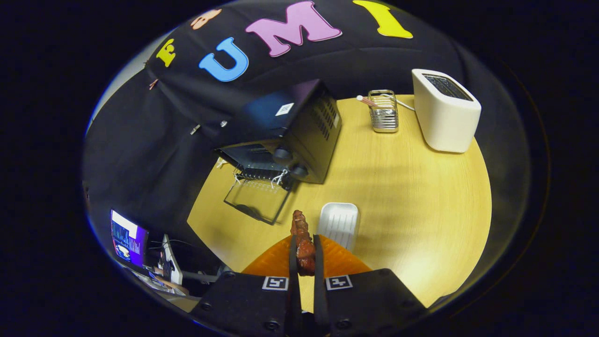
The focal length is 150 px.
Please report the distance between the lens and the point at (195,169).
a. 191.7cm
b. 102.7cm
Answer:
b
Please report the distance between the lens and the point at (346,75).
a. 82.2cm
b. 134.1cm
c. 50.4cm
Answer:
c
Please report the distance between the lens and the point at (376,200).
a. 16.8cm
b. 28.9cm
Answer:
b
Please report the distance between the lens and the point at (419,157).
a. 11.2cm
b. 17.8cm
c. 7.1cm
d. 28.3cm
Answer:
d
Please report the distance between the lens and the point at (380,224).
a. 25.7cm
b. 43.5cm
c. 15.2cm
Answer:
a
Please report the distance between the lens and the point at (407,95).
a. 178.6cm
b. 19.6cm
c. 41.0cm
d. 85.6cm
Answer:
c
